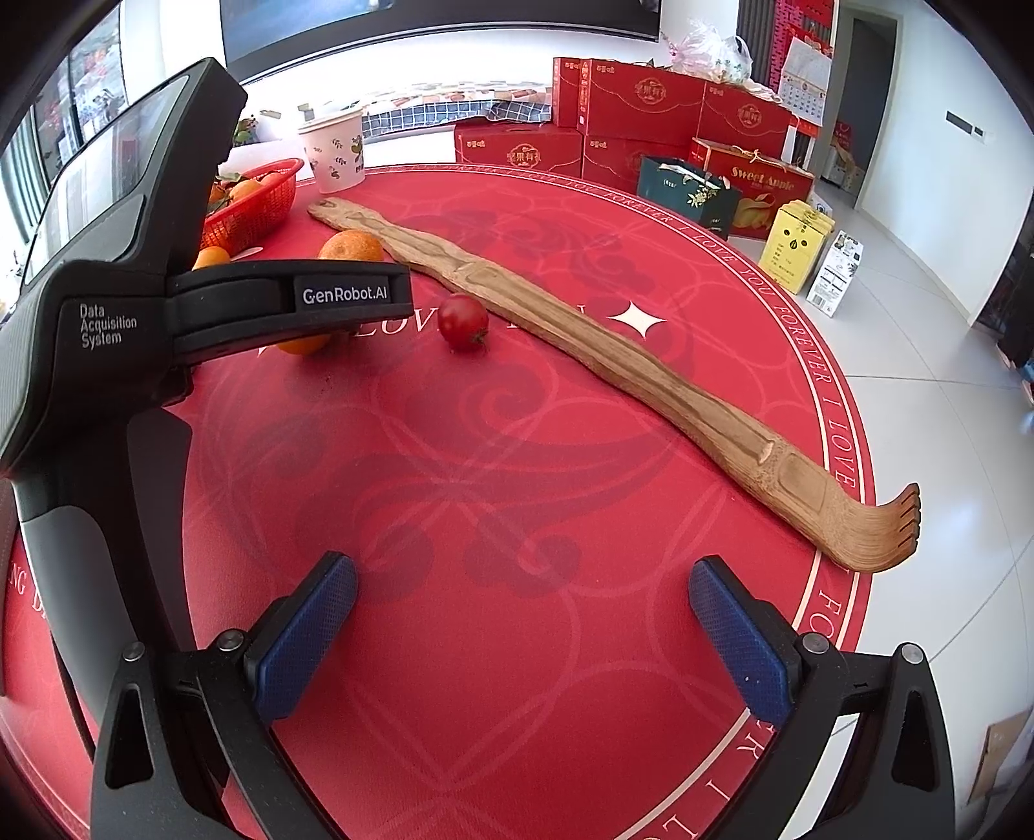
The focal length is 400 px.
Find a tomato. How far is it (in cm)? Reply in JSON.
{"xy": [461, 316], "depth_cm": 15.6}
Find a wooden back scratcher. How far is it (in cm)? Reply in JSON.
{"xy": [615, 357], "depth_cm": 15.1}
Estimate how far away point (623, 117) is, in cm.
91.6
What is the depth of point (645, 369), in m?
0.15
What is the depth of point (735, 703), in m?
0.09
